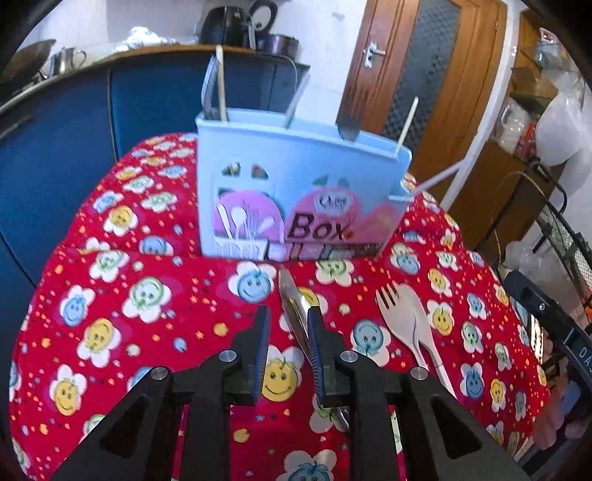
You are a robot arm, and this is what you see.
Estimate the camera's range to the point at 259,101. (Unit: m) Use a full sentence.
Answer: The point at 259,101 has a depth from the camera of 0.918 metres.
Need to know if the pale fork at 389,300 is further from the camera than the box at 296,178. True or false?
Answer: True
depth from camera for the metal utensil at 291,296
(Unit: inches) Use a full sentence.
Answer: The depth of the metal utensil at 291,296 is 6.7 inches.
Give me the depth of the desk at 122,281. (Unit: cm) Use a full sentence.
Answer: The estimated depth of the desk at 122,281 from the camera is 15.0 centimetres.
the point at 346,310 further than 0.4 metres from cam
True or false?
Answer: False
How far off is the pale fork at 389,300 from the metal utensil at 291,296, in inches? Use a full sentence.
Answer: Going straight from the metal utensil at 291,296 to the pale fork at 389,300 covers 3.3 inches.
